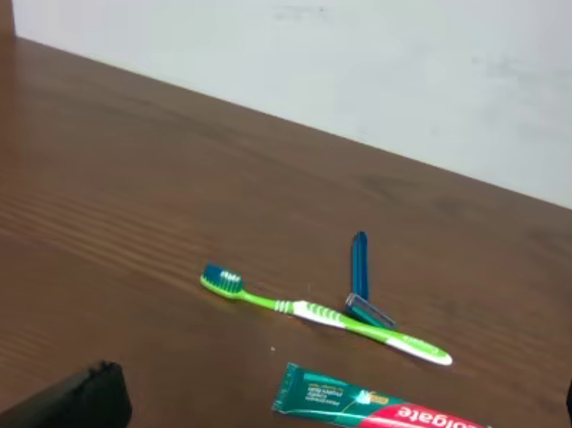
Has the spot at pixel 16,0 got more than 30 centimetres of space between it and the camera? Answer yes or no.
yes
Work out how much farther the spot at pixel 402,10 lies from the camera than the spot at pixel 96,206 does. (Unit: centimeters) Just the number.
12
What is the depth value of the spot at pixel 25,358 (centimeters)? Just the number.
27
